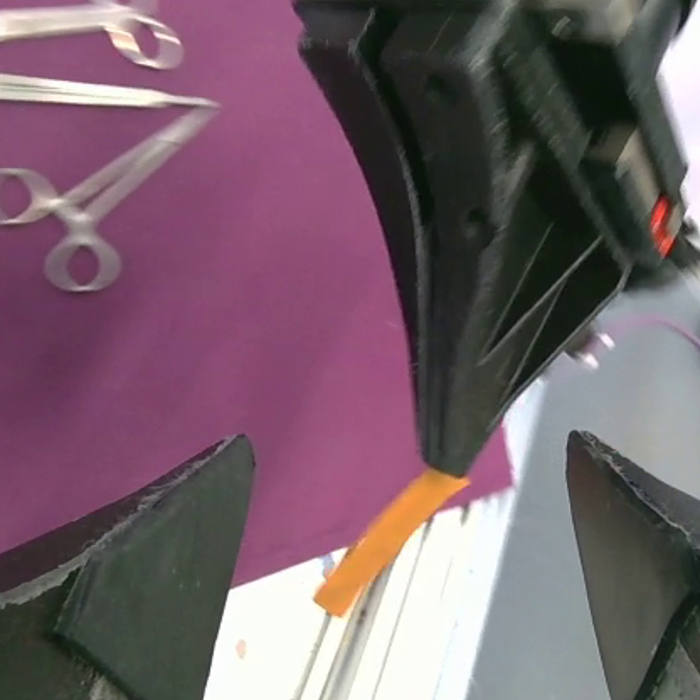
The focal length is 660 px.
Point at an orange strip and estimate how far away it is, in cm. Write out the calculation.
Position in the image: (386, 537)
Edge pixels: (321, 607), (446, 475)
Span in pixels = sqrt((446 - 321)^2 + (607 - 475)^2) = 182 px
True span: about 5.1 cm
Depth = focal length * true span / span in pixels = 660 * 5.1 / 182 = 18.5 cm
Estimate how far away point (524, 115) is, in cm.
13.7
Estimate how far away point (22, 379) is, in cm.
25.0
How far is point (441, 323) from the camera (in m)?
0.169
